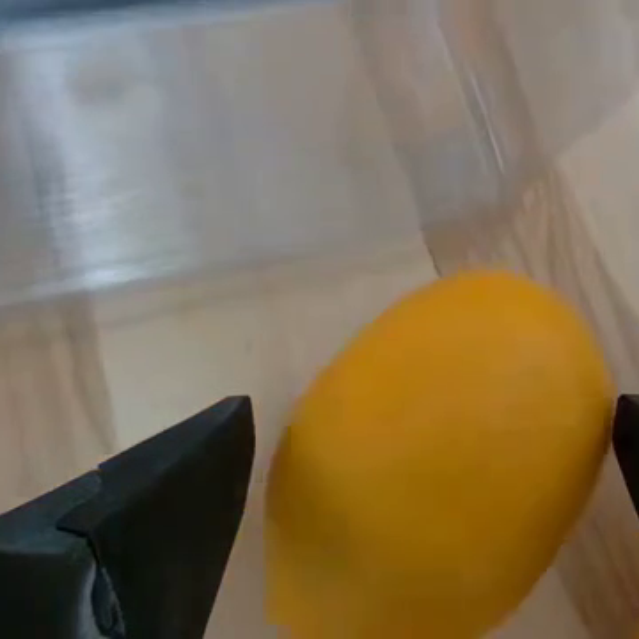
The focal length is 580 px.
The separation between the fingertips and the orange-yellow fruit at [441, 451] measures 10 millimetres.
